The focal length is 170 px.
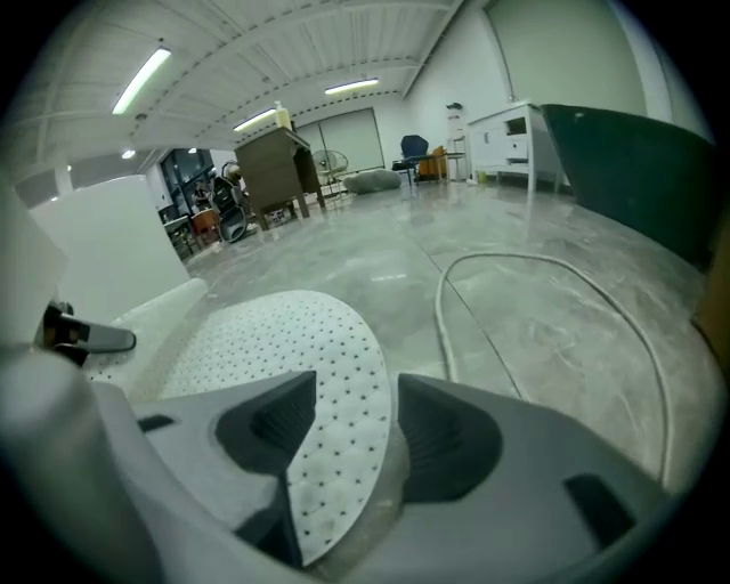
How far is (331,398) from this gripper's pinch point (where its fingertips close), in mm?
49

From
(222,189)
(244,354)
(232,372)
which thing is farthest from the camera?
(222,189)

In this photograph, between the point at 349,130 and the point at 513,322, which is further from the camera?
the point at 349,130

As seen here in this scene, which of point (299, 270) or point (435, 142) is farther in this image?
point (435, 142)

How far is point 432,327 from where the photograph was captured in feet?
0.570

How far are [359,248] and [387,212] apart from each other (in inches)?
16.95

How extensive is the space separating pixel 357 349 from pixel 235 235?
73.25 inches

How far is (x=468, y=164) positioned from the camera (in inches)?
80.93

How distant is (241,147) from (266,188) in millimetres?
416

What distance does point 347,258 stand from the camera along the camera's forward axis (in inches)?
15.19

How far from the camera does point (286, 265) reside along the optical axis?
0.443 m

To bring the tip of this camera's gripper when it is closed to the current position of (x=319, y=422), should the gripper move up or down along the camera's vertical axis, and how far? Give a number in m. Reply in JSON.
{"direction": "down", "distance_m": 0.052}

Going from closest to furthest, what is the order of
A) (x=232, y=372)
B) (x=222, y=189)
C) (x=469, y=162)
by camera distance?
(x=232, y=372), (x=222, y=189), (x=469, y=162)

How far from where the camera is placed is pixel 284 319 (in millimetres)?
236

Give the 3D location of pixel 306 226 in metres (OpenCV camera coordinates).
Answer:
(-0.284, -0.370, 0.932)

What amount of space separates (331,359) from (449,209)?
711 millimetres

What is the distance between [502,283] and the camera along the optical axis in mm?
201

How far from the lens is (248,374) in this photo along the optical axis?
6.48 inches

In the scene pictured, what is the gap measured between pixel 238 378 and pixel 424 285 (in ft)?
0.876

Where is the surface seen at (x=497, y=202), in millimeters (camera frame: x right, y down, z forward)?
(650, -406, 605)

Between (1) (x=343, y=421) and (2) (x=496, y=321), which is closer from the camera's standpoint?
(1) (x=343, y=421)

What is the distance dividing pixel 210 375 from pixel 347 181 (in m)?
2.998

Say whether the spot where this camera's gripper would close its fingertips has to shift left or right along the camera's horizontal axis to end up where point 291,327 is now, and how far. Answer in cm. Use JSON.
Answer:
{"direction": "left", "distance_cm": 7.9}

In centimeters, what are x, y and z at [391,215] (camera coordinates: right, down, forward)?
(15.2, -32.3, 68.7)

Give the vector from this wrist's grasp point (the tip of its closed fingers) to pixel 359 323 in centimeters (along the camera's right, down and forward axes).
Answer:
(1.2, -1.5, 9.5)

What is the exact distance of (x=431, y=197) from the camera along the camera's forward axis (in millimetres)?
933

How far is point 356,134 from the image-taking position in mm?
4359
